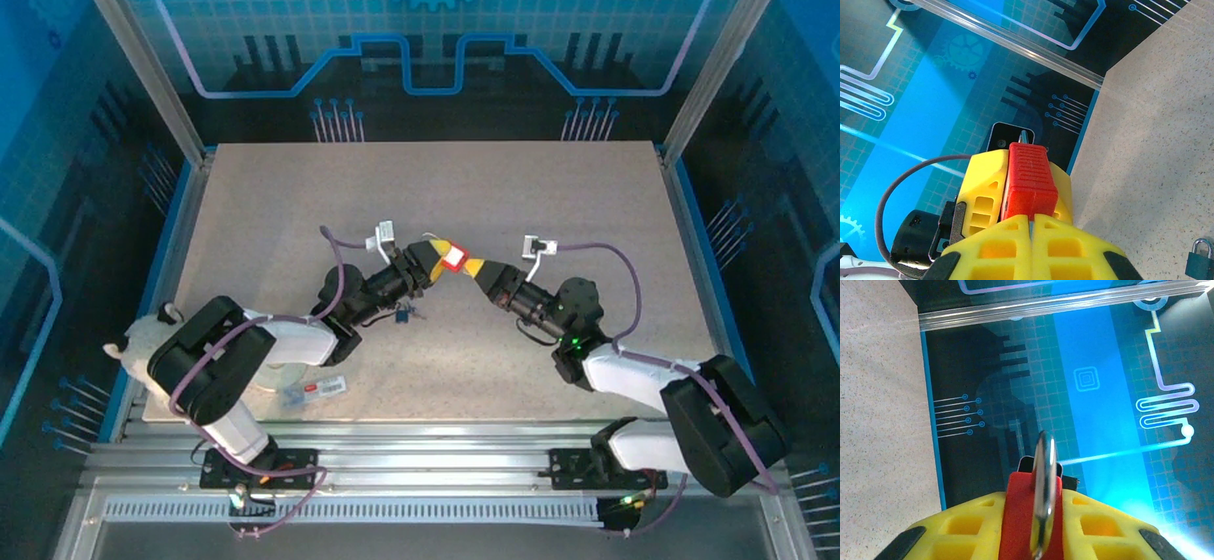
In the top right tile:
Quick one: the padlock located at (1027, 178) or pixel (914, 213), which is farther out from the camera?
Pixel (914, 213) is farther.
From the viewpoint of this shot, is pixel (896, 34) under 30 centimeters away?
No
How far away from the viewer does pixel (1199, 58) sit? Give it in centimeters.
Around 37.5 centimeters.
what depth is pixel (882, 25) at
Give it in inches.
Maybe 29.8 inches.
